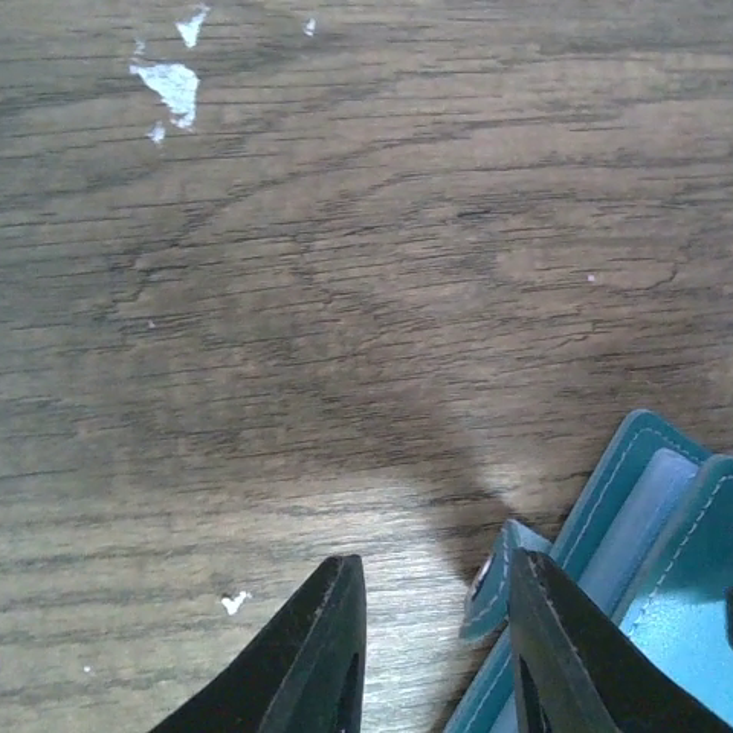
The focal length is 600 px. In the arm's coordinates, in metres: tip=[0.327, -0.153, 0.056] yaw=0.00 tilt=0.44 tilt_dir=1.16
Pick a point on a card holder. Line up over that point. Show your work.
Card holder: at (675, 523)
Spot straight below the gripper: (401, 512)
Offset right in the picture: about 0.051 m
Offset up in the picture: about 0.003 m
Picture right, in the arm's axes = (cos(yaw), sin(yaw)) = (cos(0.00), sin(0.00)) = (1.000, 0.000)
Picture up, in the arm's axes = (-sin(yaw), cos(yaw)) = (0.000, 1.000)
Move = offset right * picture right + offset up * picture up = 0.051 * (1.000, 0.000) + 0.003 * (0.000, 1.000) = (0.051, 0.003) m
New position = tip + move = (0.327, -0.153) + (0.051, 0.003) = (0.378, -0.150) m
Length of the move = sqrt(0.051^2 + 0.003^2) = 0.051 m
Already lined up (within 0.02 m)? 0.051 >= 0.02, so no
